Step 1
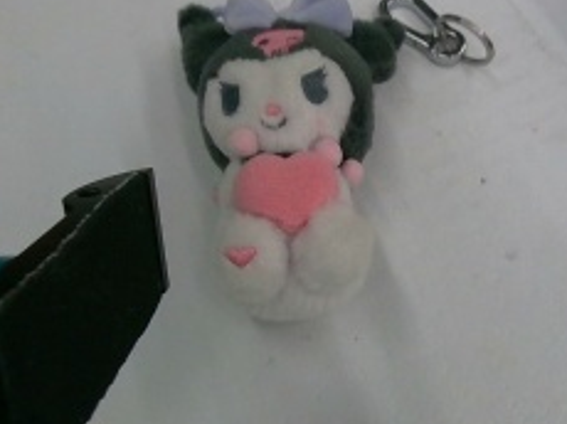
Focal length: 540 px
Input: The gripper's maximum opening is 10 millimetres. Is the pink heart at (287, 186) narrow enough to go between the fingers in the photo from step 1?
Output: no
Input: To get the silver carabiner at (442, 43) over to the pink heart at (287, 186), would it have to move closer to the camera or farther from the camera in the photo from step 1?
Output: closer
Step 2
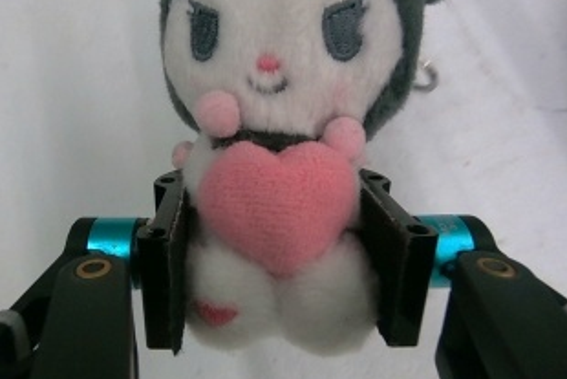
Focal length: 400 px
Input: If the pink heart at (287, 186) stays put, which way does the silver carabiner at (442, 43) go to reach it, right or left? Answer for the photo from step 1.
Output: left
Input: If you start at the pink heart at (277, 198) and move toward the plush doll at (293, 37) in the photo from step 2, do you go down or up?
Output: up
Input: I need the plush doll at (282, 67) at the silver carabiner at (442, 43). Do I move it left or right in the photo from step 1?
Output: right
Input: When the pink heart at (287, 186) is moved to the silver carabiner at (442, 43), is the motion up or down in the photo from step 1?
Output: up
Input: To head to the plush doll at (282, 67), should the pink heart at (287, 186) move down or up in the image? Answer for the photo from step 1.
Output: up
